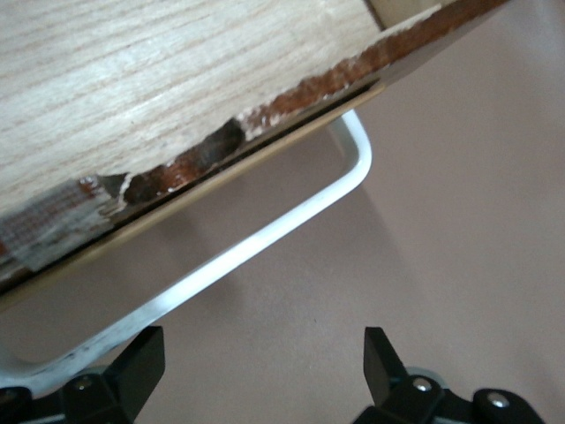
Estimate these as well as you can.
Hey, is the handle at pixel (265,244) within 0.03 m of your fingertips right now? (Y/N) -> N
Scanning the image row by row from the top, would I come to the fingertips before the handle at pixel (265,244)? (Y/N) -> N
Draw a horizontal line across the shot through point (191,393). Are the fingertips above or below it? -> above
